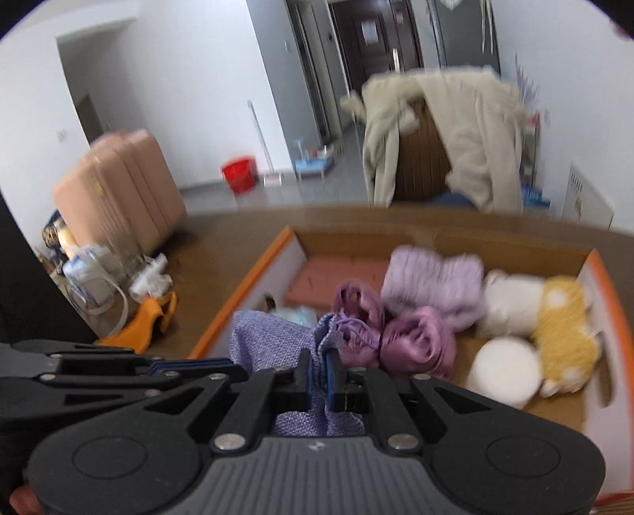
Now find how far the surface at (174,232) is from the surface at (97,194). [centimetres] 20.9
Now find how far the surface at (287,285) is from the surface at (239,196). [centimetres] 271.3
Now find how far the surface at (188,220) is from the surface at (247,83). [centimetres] 229.6
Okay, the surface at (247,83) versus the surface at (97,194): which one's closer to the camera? surface at (97,194)
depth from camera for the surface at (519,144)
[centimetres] 64.9
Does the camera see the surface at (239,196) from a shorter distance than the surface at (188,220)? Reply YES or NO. NO
